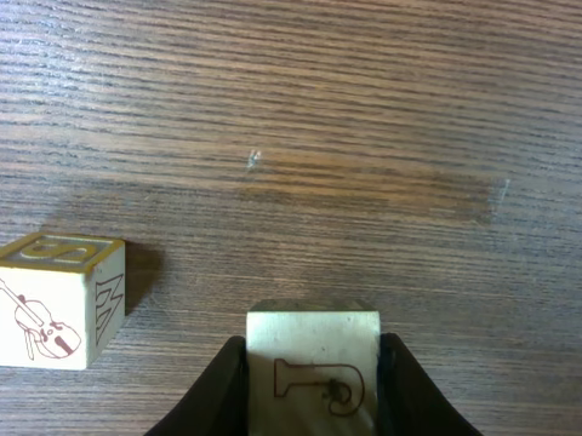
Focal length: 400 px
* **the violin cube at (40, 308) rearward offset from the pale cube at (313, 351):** 2.5 centimeters
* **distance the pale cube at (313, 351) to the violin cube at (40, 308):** 7.7 centimeters
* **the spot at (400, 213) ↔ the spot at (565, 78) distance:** 7.2 centimeters
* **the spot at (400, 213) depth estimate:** 13.6 centimeters
